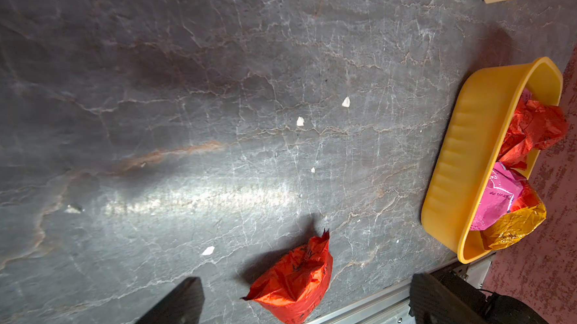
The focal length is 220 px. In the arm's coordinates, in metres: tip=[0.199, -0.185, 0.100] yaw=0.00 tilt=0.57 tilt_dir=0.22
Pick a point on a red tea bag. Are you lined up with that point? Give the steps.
Red tea bag: pixel (288, 290)
Where the gripper would land: (244, 195)
Error right in the picture ≈ 0.019 m
Error up in the picture ≈ -0.072 m
Picture right, in the arm's axes = (cos(yaw), sin(yaw)) = (cos(0.00), sin(0.00)) = (1.000, 0.000)
Picture up, in the arm's axes = (-sin(yaw), cos(yaw)) = (0.000, 1.000)
Move = error right * picture right + error up * picture up = 0.019 * (1.000, 0.000) + (-0.072) * (0.000, 1.000) = (0.019, -0.072) m
New position = tip + move = (0.199, -0.185) + (0.019, -0.072) = (0.218, -0.257) m
Length of the move = sqrt(0.019^2 + (-0.072)^2) = 0.074 m
Lined up (within 0.02 m)? 0.074 >= 0.02, so no
